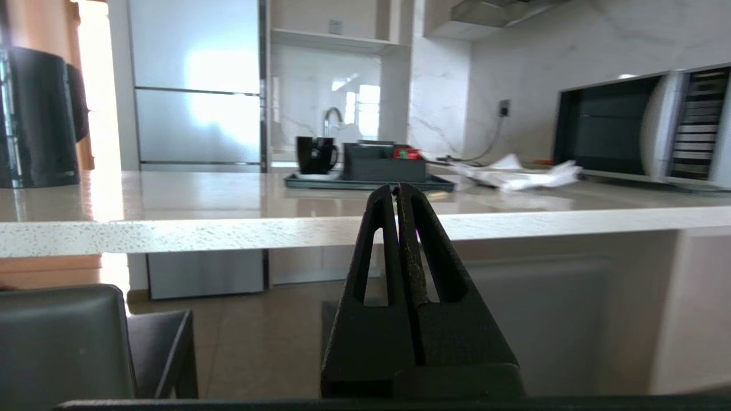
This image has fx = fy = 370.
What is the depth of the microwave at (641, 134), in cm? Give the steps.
Real size ≈ 26.7 cm
Endpoints: (641, 76), (641, 181)
Size in pixels = 181 - 76 = 105 px
Depth = focal length * real size / size in pixels = 370 * 26.7 / 105 = 94.1 cm
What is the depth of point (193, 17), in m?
1.847
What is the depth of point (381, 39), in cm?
264.9
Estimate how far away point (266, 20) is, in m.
1.977
